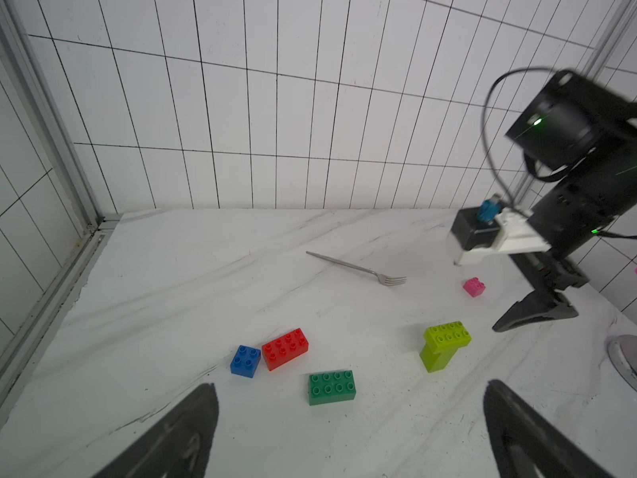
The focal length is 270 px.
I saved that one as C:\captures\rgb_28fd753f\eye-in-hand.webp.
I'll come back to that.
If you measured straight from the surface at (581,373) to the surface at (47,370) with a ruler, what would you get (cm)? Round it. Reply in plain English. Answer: The surface at (581,373) and the surface at (47,370) sit about 81 cm from each other.
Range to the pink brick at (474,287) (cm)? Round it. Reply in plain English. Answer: Along the camera's viewing axis, the pink brick at (474,287) is 54 cm out.
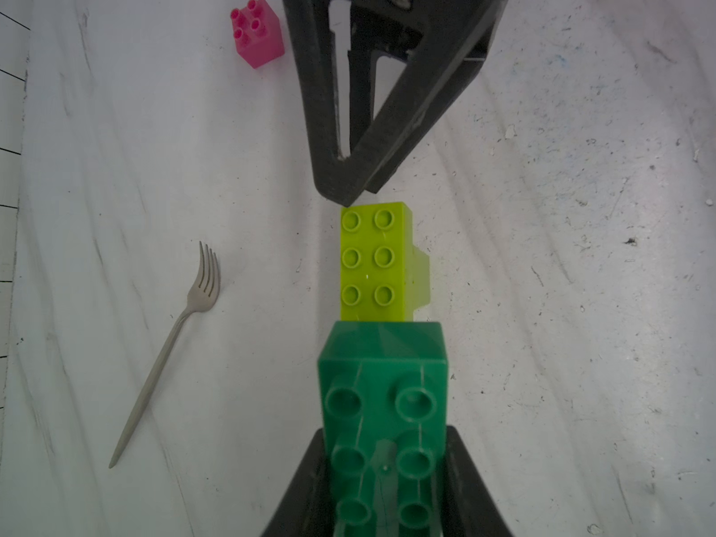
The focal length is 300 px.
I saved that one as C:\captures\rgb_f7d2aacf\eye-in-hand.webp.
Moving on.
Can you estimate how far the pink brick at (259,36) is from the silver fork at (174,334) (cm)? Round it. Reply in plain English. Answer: The segment joining the silver fork at (174,334) and the pink brick at (259,36) has a length of 23 cm.
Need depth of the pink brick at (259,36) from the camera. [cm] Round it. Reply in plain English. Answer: Along the camera's viewing axis, the pink brick at (259,36) is 24 cm out.
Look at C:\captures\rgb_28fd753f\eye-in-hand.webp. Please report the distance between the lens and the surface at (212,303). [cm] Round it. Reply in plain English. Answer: Measured from the camera, the surface at (212,303) is 46 cm away.
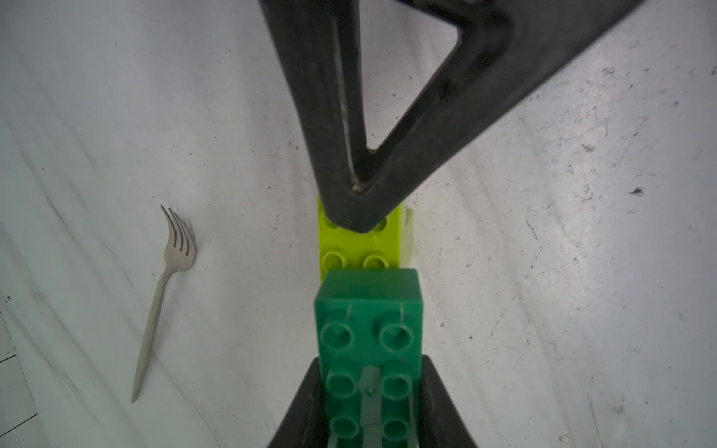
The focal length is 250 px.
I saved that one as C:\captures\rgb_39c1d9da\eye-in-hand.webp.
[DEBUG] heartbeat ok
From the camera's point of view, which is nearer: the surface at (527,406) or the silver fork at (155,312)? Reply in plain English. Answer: Of the surface at (527,406) and the silver fork at (155,312), the lower depth value goes to the surface at (527,406).
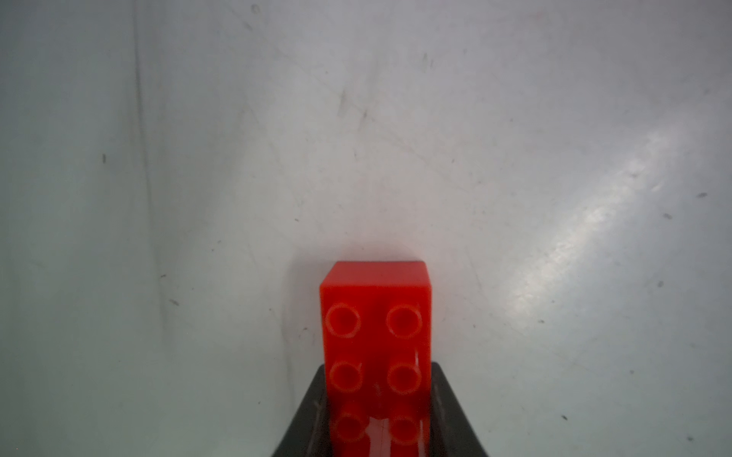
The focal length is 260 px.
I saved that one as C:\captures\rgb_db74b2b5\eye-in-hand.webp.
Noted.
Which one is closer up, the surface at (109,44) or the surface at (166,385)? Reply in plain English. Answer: Out of the surface at (109,44) and the surface at (166,385), closest to the camera is the surface at (109,44).
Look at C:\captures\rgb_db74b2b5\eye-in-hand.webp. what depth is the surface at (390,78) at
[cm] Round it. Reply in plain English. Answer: The range from the camera to the surface at (390,78) is 7 cm.
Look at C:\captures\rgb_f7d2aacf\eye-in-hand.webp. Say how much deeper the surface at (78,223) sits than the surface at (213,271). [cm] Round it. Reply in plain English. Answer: Relative to the surface at (213,271), the surface at (78,223) is further back by 5 cm.
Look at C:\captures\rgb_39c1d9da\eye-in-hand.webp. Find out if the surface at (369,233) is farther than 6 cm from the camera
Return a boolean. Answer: True
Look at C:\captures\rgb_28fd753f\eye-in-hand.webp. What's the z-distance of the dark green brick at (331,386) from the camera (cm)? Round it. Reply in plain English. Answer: Relative to the camera, the dark green brick at (331,386) sits at a depth of 36 cm.
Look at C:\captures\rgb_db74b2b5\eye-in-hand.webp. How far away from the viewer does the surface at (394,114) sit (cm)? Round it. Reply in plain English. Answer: Along the camera's viewing axis, the surface at (394,114) is 8 cm out.
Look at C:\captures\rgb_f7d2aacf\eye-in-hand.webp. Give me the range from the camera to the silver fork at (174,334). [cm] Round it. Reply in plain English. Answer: Relative to the camera, the silver fork at (174,334) sits at a depth of 27 cm.
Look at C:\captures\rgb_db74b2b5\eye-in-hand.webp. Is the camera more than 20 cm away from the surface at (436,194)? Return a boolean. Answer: False
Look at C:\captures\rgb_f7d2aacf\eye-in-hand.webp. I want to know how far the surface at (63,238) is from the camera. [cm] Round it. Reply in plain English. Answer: The distance from the camera to the surface at (63,238) is 32 cm.
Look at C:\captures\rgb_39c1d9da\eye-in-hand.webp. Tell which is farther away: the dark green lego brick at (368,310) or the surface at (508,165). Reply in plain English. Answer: Of the dark green lego brick at (368,310) and the surface at (508,165), the more distant from the viewpoint is the surface at (508,165).
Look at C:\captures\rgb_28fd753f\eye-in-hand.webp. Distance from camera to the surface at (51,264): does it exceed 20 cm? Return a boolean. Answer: True
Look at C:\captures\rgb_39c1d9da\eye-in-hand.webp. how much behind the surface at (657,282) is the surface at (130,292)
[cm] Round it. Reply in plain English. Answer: From the camera, the surface at (130,292) is more distant than the surface at (657,282) by 7 cm.
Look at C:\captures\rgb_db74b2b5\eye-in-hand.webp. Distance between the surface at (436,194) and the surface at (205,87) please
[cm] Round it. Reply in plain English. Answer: The distance of the surface at (436,194) from the surface at (205,87) is about 8 cm.
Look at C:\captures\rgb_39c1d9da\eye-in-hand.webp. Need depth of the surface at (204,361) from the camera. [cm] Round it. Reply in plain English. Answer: The surface at (204,361) lies at roughly 21 cm from the camera.
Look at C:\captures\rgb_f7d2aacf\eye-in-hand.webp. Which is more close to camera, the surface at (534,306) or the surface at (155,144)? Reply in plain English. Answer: In the depth comparison of the surface at (534,306) and the surface at (155,144), the closer one is the surface at (534,306).
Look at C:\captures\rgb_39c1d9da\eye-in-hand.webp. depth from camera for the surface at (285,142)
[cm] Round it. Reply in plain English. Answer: The z-distance from the camera to the surface at (285,142) is 16 cm.
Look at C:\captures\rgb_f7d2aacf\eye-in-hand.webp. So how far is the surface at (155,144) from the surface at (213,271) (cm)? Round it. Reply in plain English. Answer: Taking depth into account, the surface at (155,144) and the surface at (213,271) are 13 cm apart.
